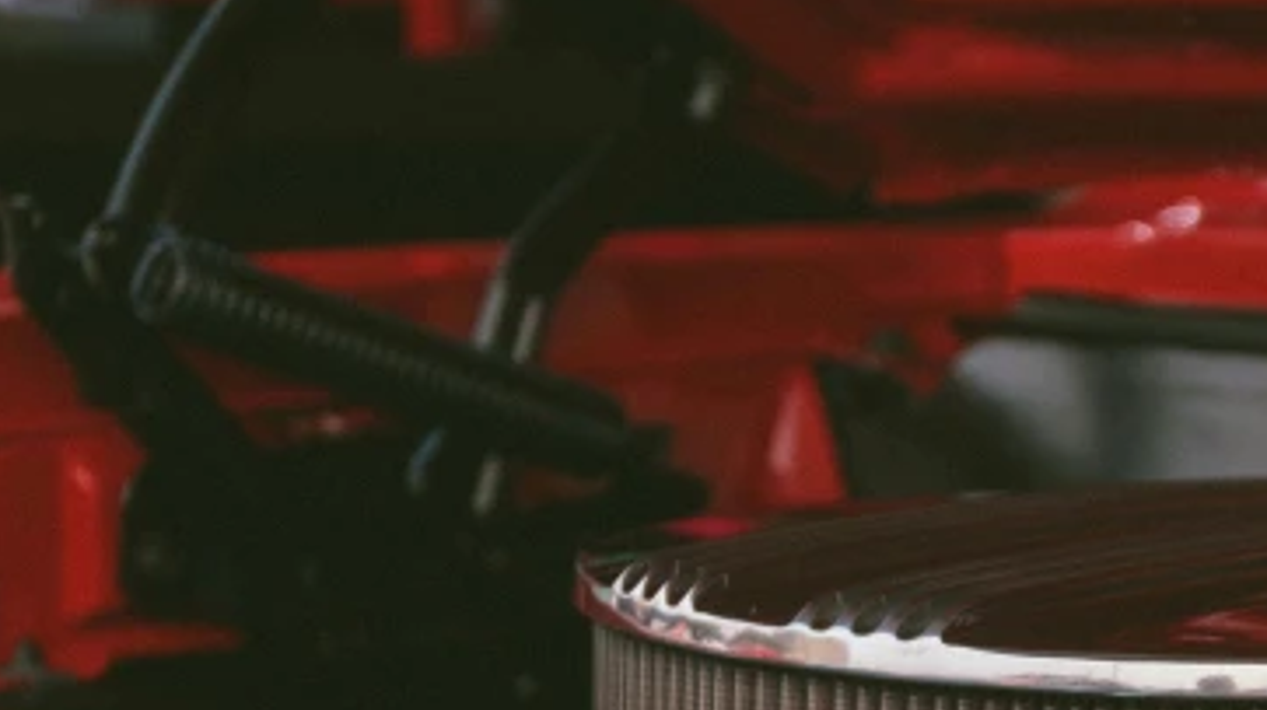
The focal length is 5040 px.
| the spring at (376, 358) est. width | 0.03 m. |
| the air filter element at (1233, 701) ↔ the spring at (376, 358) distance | 0.48 m. |
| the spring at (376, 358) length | 0.18 m. |
